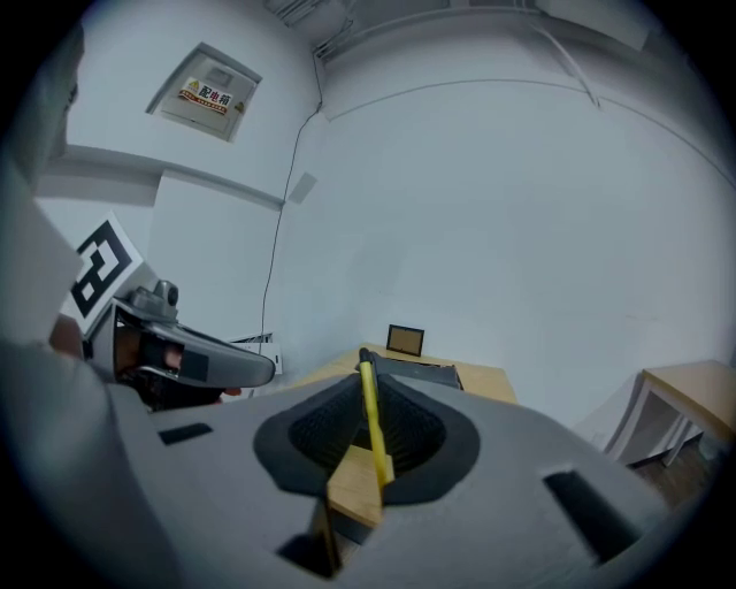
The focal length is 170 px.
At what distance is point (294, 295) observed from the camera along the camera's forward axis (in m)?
1.008

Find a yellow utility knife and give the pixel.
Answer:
(373,421)

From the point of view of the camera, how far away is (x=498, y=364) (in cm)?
53.4

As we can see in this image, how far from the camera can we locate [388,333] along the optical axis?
2.424ft

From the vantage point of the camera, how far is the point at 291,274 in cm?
102.0

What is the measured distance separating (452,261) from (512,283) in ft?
0.767

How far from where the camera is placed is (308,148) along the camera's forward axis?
2.810 feet

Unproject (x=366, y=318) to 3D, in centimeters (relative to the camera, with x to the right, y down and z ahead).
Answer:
(-1.3, 12.4, 78.7)

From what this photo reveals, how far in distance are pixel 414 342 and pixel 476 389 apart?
294 millimetres

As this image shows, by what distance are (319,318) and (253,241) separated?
1.831 ft

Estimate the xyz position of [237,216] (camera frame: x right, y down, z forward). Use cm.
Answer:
(-67.2, -38.0, 72.2)

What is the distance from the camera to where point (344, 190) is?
84.1cm

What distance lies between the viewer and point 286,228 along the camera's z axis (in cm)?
100.4

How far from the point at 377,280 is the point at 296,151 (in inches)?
39.00

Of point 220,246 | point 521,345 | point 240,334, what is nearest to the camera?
point 521,345

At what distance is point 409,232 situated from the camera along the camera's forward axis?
0.690 m

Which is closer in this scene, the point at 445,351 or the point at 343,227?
the point at 445,351

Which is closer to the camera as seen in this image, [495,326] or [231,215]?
[495,326]

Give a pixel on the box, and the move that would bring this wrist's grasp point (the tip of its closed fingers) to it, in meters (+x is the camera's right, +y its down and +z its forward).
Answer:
[421,371], offset (0.139, 0.149, 0.299)
